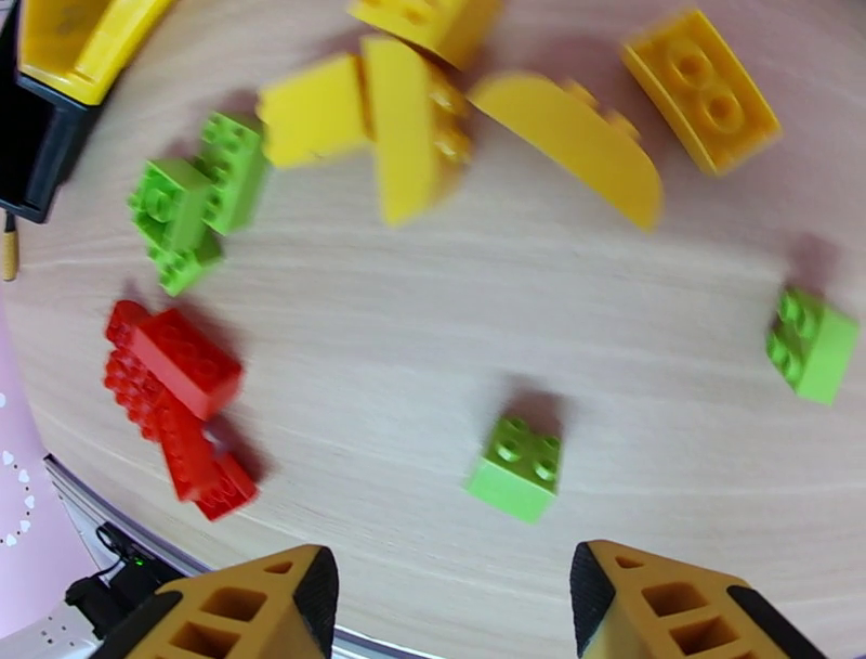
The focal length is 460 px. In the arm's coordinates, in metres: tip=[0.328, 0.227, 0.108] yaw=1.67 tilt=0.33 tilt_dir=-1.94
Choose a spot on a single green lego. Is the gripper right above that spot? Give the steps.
Single green lego: pixel (519, 468)
Where the gripper would land: (527, 388)
Offset right in the picture ≈ 0.002 m
Offset up in the picture ≈ -0.019 m
Picture right, in the arm's axes = (cos(yaw), sin(yaw)) = (cos(1.67), sin(1.67)) = (-0.099, 0.995)
Picture up, in the arm's axes = (-sin(yaw), cos(yaw)) = (-0.995, -0.099)
Move = offset right × picture right + offset up × picture up = 0.002 × (-0.099, 0.995) + (-0.019) × (-0.995, -0.099) = (0.019, 0.004) m
Goal = tip + move = (0.328, 0.227) + (0.019, 0.004) = (0.347, 0.231) m
Distance to move = √(0.019² + 0.004²) = 0.019 m
Lined up (within 0.02 m)? 0.019 < 0.02, so yes
